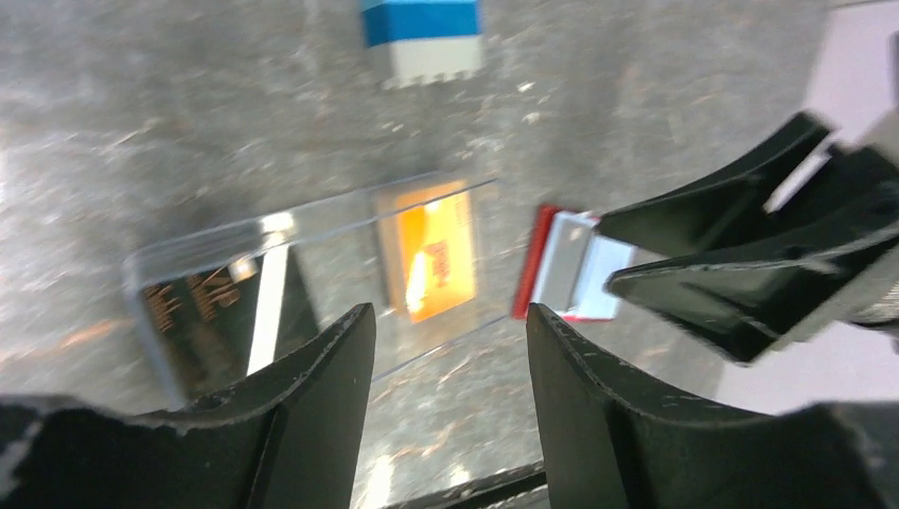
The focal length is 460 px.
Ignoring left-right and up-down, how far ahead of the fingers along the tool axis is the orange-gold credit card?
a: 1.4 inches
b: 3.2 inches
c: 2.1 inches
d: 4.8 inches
d

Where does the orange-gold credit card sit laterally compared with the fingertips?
0.5 inches to the left

